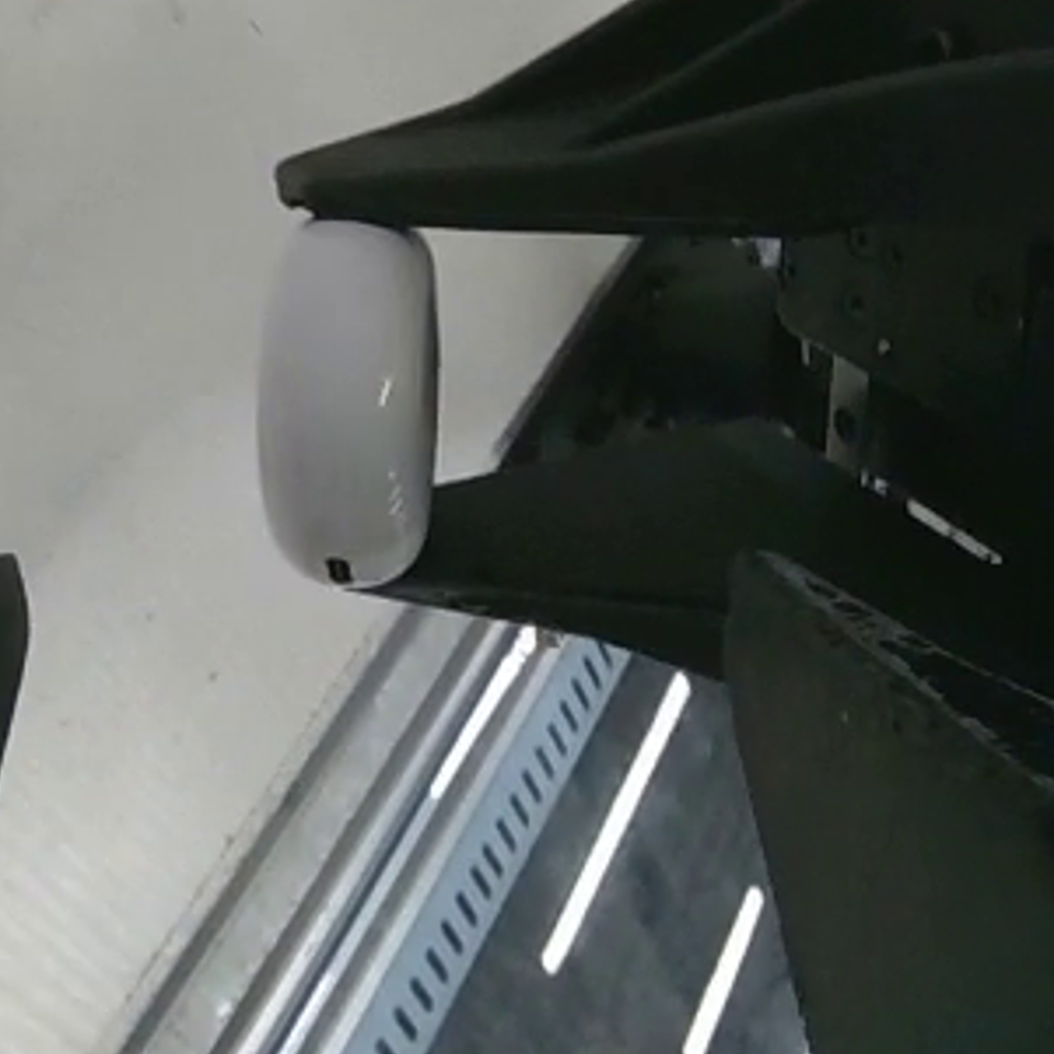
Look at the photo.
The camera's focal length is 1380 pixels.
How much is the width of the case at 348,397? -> I'd put it at 2.2 centimetres.
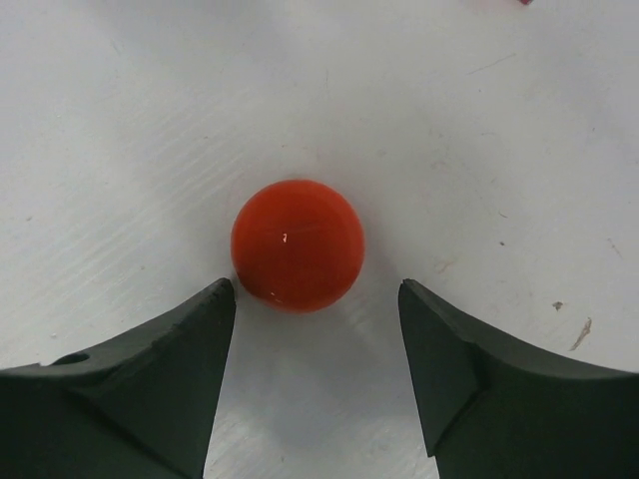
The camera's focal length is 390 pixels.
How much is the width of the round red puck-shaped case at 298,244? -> I'd put it at 4.9 centimetres.
